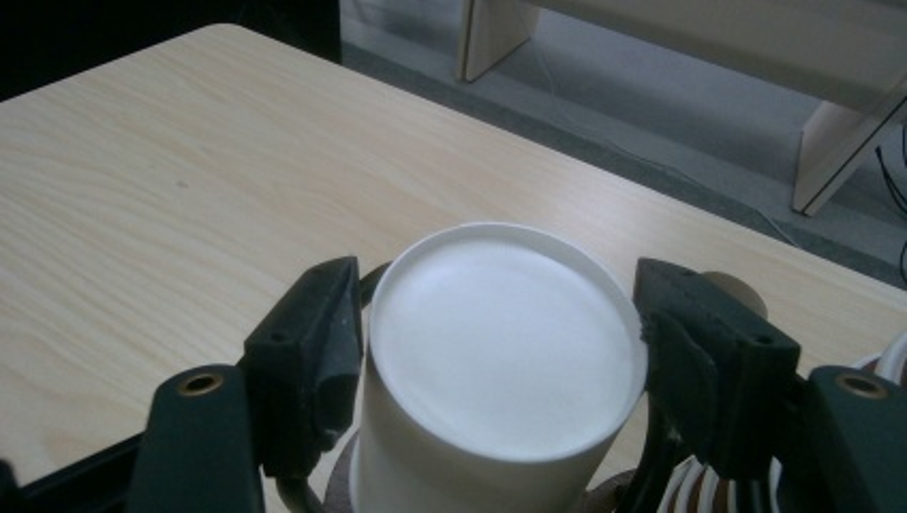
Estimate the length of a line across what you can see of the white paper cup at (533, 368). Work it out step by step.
True size ≈ 4.9 cm
Edges: (366, 368), (644, 368)
Size in pixels = 644 − 366 = 278 px
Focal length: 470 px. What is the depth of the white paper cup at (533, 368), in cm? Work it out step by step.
Distance from the camera = focal length × true size ÷ size in pixels = 470 × 4.9 ÷ 278 = 8.3 cm
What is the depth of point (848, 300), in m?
0.315
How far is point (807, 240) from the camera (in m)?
1.343
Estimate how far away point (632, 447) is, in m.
0.236
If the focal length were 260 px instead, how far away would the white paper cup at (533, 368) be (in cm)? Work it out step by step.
Distance from the camera = focal length × true size ÷ size in pixels = 260 × 4.9 ÷ 278 = 4.6 cm
